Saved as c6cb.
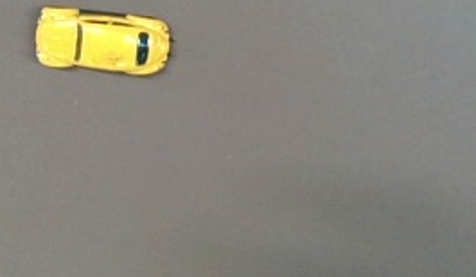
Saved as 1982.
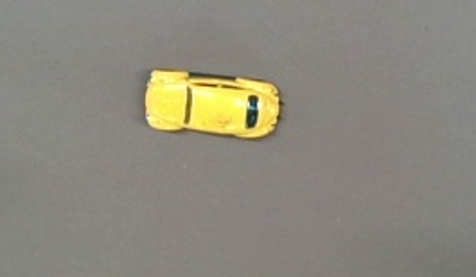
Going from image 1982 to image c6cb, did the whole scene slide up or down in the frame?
up
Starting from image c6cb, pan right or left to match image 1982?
left
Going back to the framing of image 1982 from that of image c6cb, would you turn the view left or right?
left
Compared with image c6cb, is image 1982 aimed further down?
no
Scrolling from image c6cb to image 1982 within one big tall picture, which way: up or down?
up
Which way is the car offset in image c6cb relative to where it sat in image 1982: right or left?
left
